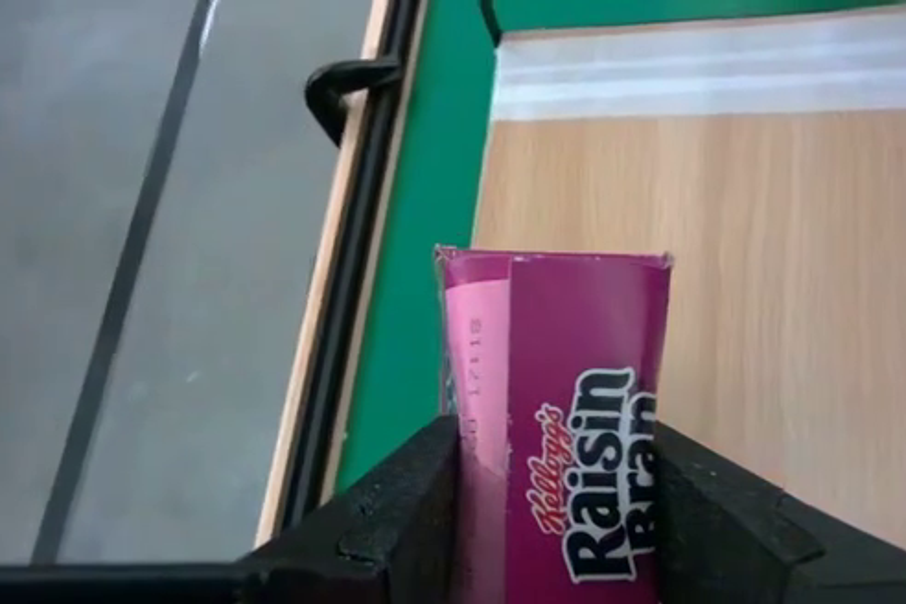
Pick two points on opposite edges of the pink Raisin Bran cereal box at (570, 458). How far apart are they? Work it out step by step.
Physical span ≈ 2.8 cm
Endpoints: (461, 455), (652, 461)
Span in pixels = √((652 − 461)² + (461 − 455)²) = 191 px
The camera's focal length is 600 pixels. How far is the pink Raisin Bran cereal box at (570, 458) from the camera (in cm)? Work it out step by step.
Depth = focal length × physical span ÷ span in pixels = 600 × 2.8 ÷ 191 = 8.8 cm
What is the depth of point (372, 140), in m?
0.444
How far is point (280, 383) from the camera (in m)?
1.370
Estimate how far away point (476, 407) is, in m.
0.087
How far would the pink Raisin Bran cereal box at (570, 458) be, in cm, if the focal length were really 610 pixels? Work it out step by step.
Depth = focal length × physical span ÷ span in pixels = 610 × 2.8 ÷ 191 = 8.9 cm
